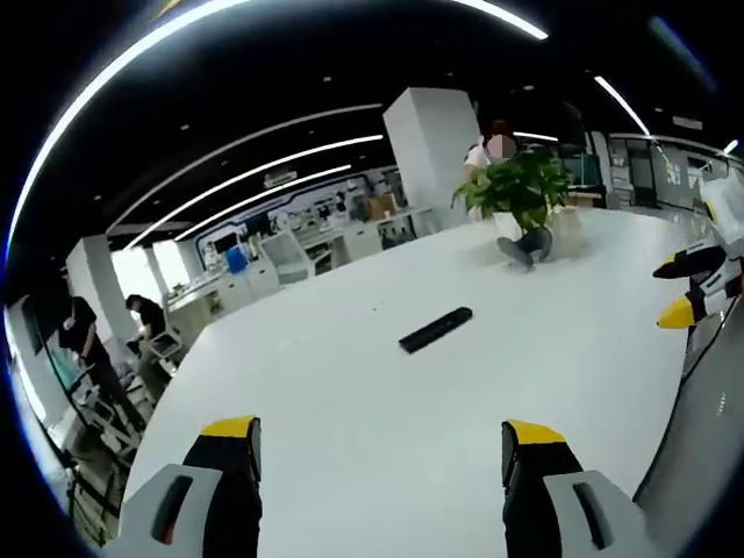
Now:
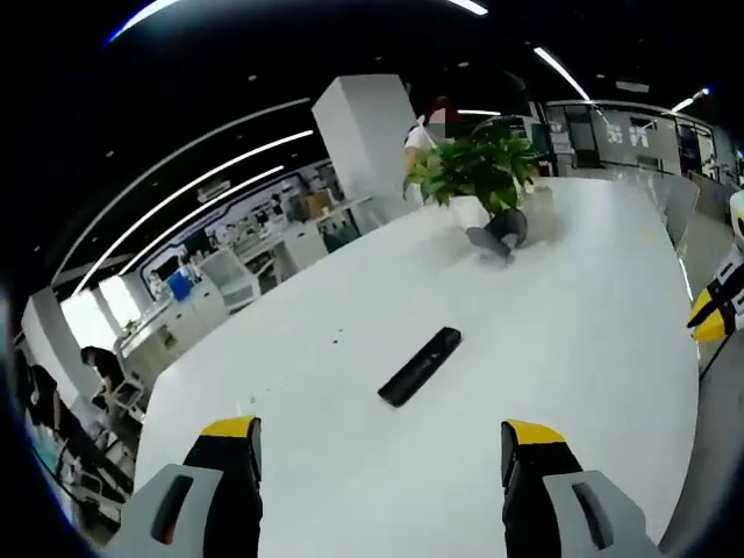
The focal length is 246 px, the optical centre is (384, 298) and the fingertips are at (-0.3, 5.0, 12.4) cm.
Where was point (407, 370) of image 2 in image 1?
[425, 330]
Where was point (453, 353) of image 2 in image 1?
[464, 325]
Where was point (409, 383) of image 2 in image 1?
[424, 337]
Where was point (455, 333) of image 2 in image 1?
[468, 311]
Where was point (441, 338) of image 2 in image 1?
[456, 313]
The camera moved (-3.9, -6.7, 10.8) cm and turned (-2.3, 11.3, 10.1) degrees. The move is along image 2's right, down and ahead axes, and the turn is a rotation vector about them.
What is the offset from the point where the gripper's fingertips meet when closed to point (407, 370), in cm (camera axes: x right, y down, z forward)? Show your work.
In image 1: (425, 330)
Lens distortion: small
Corrected for the turn = (425, 330) rotated by (2.3, -11.3, -10.1) degrees = (380, 316)
Shift in y = 316 - 370 = -54 px
Pixels from centre = 316 - 298 = 18 px
Depth = (focal length * move down - pixels from centre * move ahead) / shift = (246 * (-6.7) - 18 * 10.8) / (-54) = (-1648.2 - 194.4) / (-54) = -1842.6 / (-54) = 34.1 cm
Right of the camera ≈ 3.3 cm
Down from the camera ≈ 10.4 cm
Offset = (right, down, depth) - fingertips = (3.3, 10.4, 34.1) - (-0.3, 5.0, 12.4) = (3.6, 5.4, 21.7) cm
Is that point where the fingertips would close? no
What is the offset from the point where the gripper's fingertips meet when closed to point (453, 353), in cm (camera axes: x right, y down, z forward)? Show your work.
In image 1: (464, 325)
Lens distortion: small
Corrected for the turn = (464, 325) rotated by (2.3, -11.3, -10.1) degrees = (415, 304)
Shift in y = 304 - 353 = -49 px
Pixels from centre = 304 - 298 = 6 px
Depth = (focal length * move down - pixels from centre * move ahead) / shift = (246 * (-6.7) - 6 * 10.8) / (-49) = (-1648.2 - 64.8) / (-49) = -1713 / (-49) = 35.0 cm
Right of the camera ≈ 10.2 cm
Down from the camera ≈ 8.2 cm
Offset = (right, down, depth) - fingertips = (10.2, 8.2, 35.0) - (-0.3, 5.0, 12.4) = (10.5, 3.2, 22.6) cm
Is that point where the fingertips would close? no
